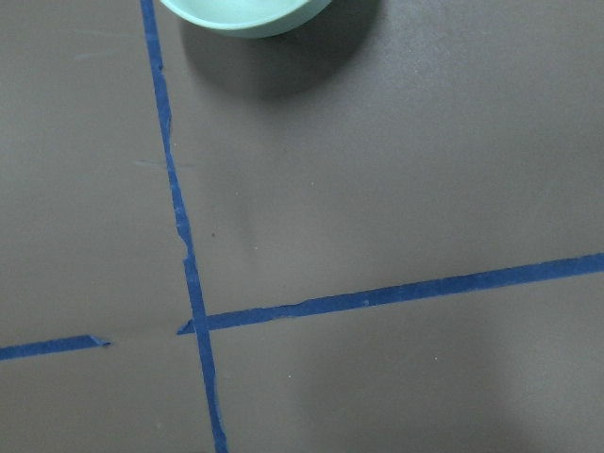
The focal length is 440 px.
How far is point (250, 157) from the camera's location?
0.935 feet

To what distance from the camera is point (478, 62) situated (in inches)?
9.84

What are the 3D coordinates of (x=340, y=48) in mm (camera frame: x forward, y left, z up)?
(269, -23, 109)

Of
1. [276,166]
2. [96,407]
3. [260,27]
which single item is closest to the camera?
[260,27]

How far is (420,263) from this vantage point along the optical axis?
0.851 ft

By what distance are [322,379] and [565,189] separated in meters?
0.18

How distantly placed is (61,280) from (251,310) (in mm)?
150

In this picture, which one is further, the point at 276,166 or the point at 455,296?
the point at 276,166

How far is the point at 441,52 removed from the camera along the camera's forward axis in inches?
10.03

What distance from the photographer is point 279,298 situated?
0.28m

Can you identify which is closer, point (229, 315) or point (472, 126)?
point (472, 126)

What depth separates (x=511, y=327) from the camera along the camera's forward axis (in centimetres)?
24.8

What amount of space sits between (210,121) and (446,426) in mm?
241

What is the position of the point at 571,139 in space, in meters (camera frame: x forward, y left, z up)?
(0.239, -0.147, 0.047)

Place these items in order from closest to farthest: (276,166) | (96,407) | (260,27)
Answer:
(260,27) < (276,166) < (96,407)

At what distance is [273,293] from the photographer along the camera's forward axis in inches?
11.13

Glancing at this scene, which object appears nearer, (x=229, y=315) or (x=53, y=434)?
(x=229, y=315)

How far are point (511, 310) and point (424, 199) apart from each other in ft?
0.26

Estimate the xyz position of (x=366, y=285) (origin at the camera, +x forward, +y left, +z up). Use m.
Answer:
(0.268, -0.039, -0.037)

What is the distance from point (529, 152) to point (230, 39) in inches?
7.78

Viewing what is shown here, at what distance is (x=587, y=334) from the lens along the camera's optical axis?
238mm

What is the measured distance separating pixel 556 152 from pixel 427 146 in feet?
0.23

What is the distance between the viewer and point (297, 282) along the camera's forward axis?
0.28m
